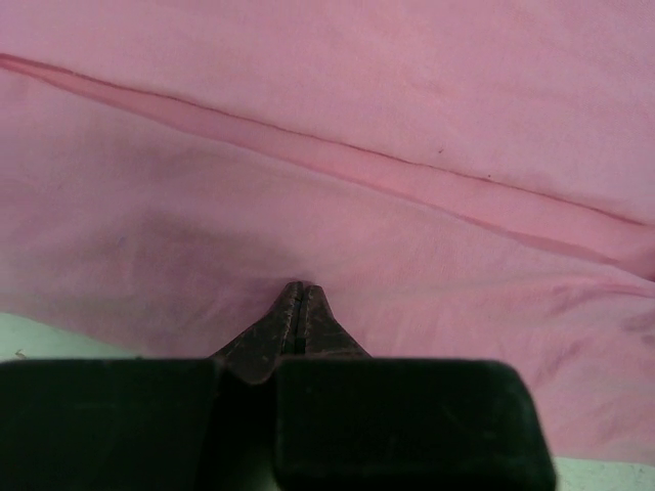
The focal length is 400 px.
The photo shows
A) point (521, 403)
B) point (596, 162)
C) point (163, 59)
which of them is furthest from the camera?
point (596, 162)

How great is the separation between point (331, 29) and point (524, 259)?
4.44 inches

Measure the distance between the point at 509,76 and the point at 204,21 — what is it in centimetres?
10.9

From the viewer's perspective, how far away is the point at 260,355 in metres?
0.083

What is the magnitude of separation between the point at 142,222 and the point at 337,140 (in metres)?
0.074

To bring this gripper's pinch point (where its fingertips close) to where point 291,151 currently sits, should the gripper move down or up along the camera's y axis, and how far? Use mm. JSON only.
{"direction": "up", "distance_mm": 52}

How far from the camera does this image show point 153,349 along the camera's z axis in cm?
14.7

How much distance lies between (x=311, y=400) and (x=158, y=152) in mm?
126

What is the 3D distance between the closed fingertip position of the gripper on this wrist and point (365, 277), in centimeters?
2.4

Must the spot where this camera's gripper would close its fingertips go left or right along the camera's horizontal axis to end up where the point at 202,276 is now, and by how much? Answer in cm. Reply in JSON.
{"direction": "left", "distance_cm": 3.7}

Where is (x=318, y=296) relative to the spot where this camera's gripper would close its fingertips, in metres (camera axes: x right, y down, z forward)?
(0.005, -0.002, -0.020)

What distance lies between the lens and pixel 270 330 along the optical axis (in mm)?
98

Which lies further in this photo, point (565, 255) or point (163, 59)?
point (565, 255)

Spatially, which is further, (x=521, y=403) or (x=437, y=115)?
(x=437, y=115)

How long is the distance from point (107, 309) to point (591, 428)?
0.665 ft

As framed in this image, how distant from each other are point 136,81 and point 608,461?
247 mm

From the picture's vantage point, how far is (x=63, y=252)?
13.8 cm

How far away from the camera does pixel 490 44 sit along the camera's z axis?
14.4 cm

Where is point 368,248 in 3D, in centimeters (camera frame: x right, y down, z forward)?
(1.8, 0.0, 15.0)

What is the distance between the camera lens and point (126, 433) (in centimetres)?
3.1

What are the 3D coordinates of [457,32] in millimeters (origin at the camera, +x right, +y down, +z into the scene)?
(50, -78, 143)

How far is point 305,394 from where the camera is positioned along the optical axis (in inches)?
1.31

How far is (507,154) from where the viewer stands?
150 mm

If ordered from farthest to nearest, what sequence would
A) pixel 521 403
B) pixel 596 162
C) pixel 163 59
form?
pixel 596 162
pixel 163 59
pixel 521 403

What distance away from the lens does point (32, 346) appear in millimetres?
144

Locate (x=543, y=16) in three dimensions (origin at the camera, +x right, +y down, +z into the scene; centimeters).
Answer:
(8.2, -8.6, 14.6)
